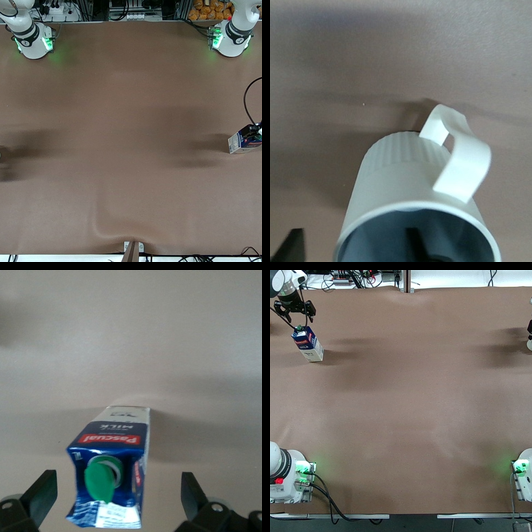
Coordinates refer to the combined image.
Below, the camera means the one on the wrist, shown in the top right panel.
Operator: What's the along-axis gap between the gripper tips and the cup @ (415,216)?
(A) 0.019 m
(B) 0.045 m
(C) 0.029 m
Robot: B
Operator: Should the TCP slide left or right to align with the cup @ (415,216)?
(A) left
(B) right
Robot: B
